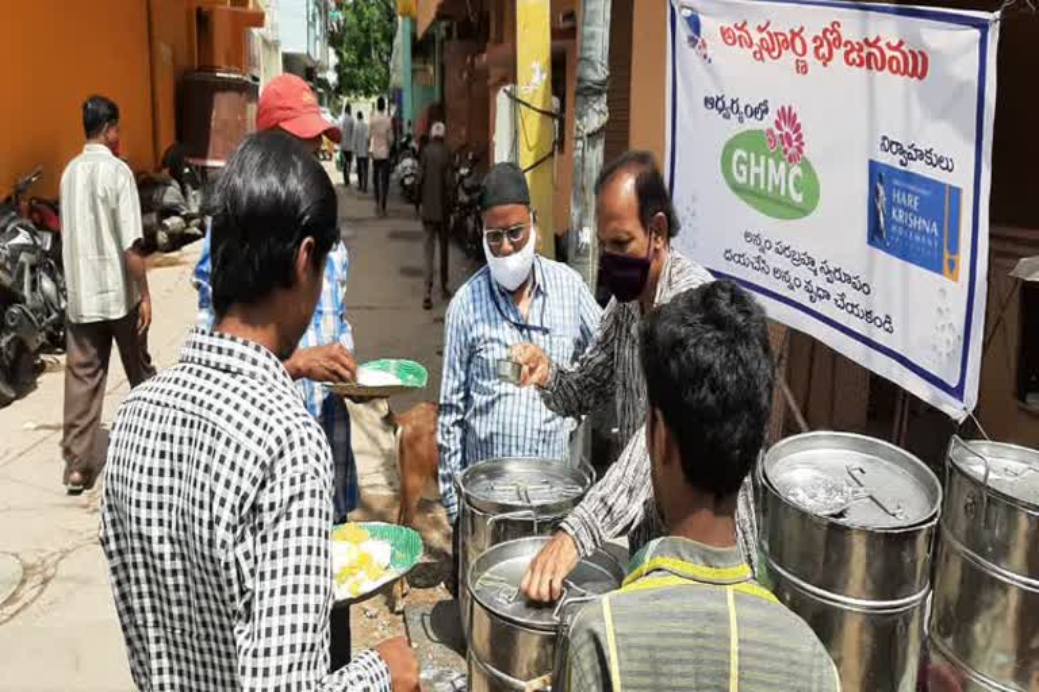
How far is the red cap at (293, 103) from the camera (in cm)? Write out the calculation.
Edge pixels: (257, 127), (339, 127)
Physical span ≈ 27.4 cm
Span in the image = 339 - 257 = 82 px
Focal length ≈ 910 px
Distance from the camera = focal length · physical span / span in the image = 910 · 27.4 / 82 = 304.1 cm
